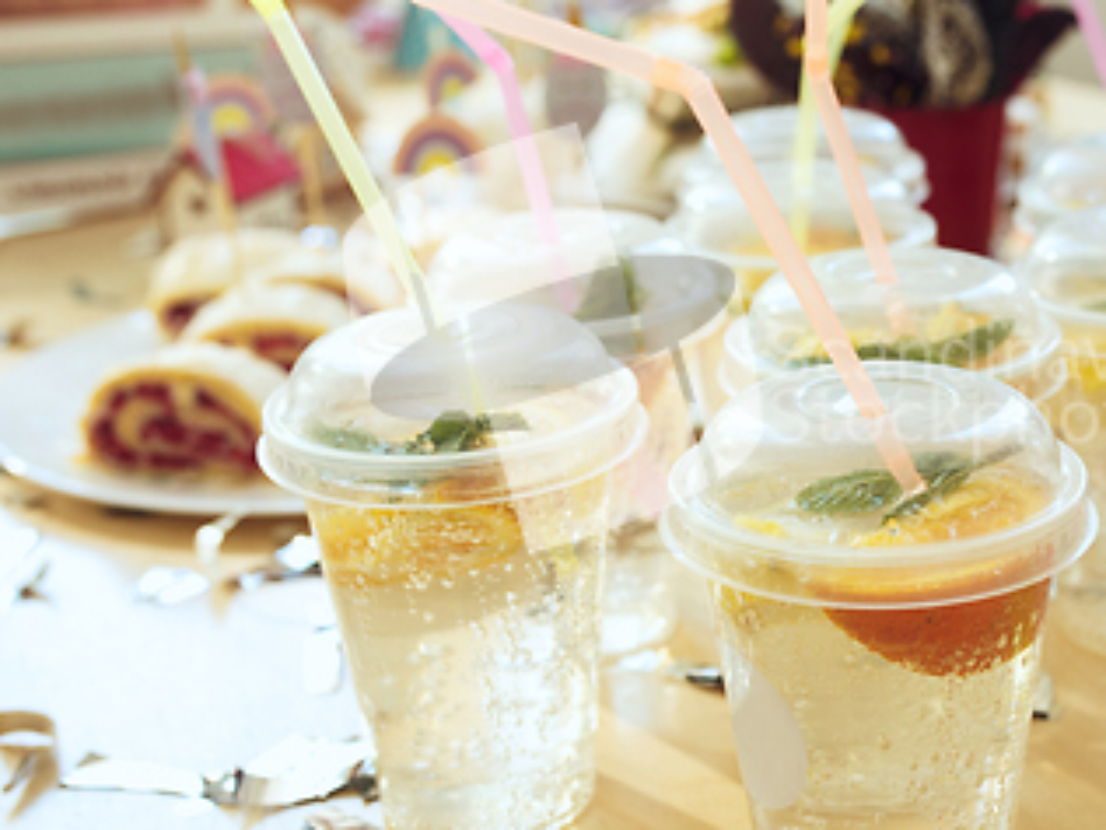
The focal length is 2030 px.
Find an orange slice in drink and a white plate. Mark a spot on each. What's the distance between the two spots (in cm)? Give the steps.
Orange slice in drink: pixel (957, 621), depth ≈ 45.9 cm
White plate: pixel (61, 446), depth ≈ 75.7 cm
Gap in the image plane ≈ 30.8 cm
Depth gap = 75.7 - 45.9 = 29.8 cm
Straight-line distance = √(gap in the image plane² + depth gap²) = √(30.8² + 29.8²) = 42.9 cm
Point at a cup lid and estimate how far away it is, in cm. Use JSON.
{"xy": [848, 506], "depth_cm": 46.3}
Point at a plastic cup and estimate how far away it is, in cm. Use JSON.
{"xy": [880, 628], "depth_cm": 45.6}
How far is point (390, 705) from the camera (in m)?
0.519
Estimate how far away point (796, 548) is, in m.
0.452
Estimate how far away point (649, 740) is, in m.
0.571
